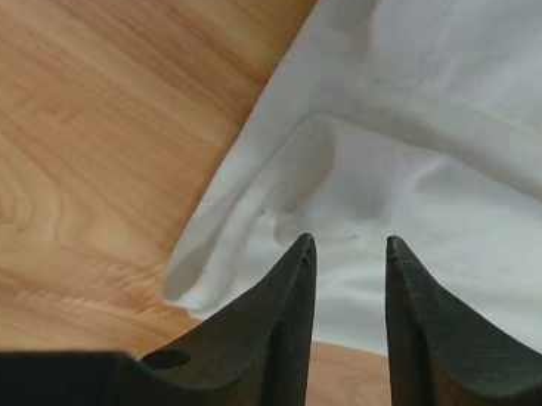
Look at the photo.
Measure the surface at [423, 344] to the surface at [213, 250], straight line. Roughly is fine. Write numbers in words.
Ten centimetres
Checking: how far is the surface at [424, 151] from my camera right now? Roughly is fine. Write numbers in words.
Fifteen centimetres
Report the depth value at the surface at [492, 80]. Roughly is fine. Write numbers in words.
Fourteen centimetres
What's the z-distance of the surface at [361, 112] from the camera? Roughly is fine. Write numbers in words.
Fifteen centimetres
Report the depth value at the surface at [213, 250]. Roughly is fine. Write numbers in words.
Eighteen centimetres
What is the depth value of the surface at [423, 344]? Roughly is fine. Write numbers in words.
Nine centimetres
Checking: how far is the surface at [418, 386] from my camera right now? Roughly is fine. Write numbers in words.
Nine centimetres
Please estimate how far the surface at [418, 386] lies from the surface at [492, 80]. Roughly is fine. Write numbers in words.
Eight centimetres
